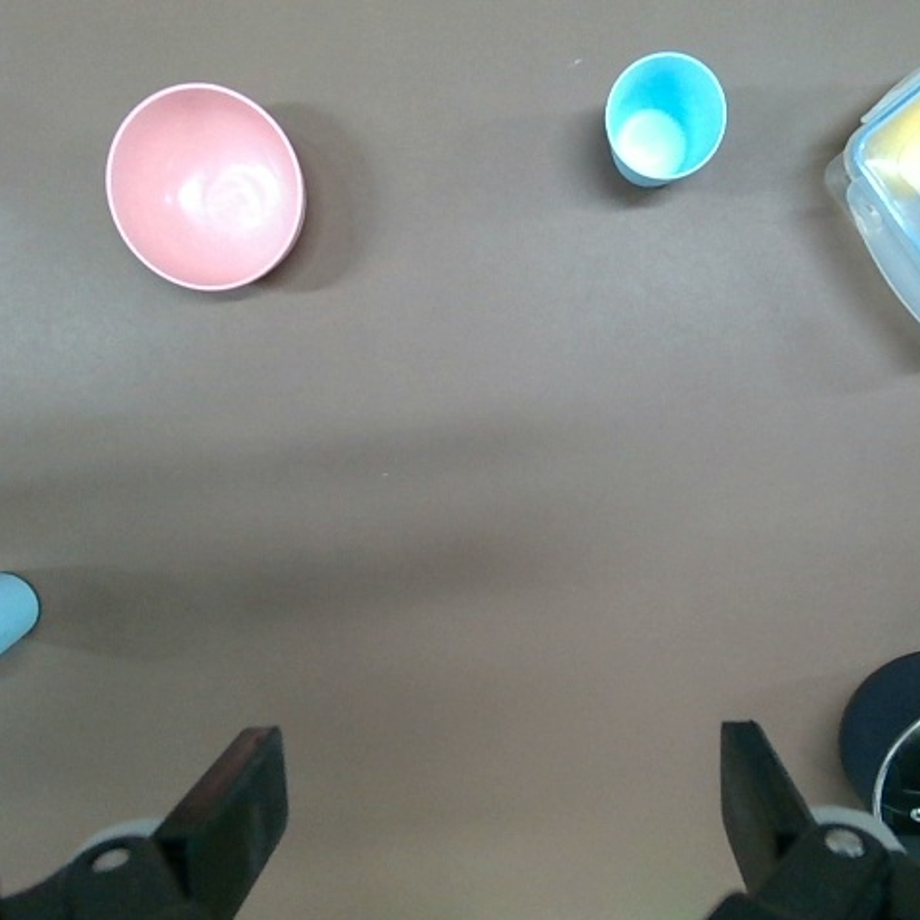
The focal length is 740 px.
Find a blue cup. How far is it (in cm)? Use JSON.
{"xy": [667, 114], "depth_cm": 52.6}
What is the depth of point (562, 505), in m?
0.587
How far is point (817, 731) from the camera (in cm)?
62.3
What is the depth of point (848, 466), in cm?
58.1
